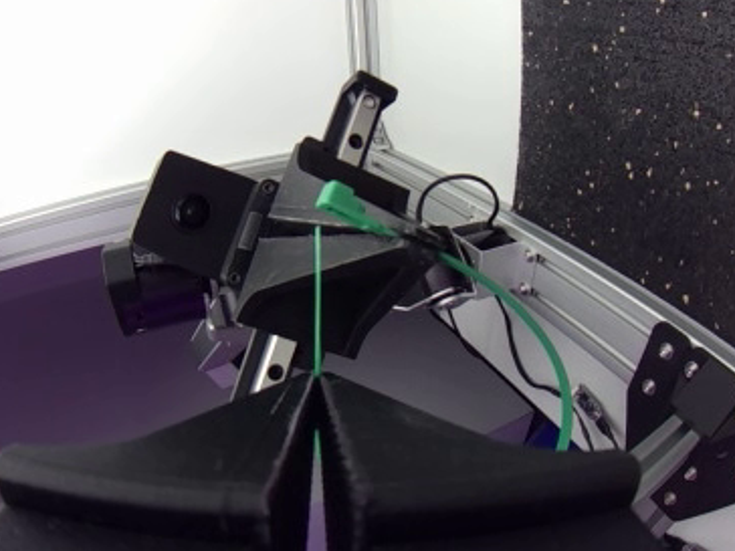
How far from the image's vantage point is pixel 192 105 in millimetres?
651

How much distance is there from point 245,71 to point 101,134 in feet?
0.820

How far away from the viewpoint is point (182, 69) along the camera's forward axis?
2.027 ft

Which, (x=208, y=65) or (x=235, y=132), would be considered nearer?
(x=208, y=65)

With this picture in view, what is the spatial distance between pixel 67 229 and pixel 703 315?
0.806 metres

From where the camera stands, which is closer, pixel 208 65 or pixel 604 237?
pixel 604 237

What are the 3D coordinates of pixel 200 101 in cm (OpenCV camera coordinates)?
(-25.9, -27.5, 65.4)

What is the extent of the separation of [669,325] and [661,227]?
0.266 ft

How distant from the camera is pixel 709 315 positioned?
0.296m

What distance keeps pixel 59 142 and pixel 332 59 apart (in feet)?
1.538

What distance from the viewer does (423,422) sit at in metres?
0.074

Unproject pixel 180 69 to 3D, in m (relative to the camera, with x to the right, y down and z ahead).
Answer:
(-0.283, -0.320, 0.616)

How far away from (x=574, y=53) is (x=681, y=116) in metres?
0.122

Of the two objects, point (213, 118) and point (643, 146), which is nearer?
point (643, 146)

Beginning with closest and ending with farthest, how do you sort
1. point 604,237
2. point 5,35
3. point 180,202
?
point 180,202 → point 604,237 → point 5,35

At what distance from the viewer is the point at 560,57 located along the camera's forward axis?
0.370 m

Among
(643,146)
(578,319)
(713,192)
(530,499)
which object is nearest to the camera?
(530,499)

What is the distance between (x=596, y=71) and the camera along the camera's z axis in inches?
13.36

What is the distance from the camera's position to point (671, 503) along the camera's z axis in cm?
31.1

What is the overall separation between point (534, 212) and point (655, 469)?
1.006ft

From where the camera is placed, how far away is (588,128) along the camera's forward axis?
0.370 m

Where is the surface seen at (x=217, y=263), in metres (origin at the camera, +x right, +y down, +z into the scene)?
(-0.067, -0.005, 0.197)

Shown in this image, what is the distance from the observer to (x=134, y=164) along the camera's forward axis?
2.129 feet
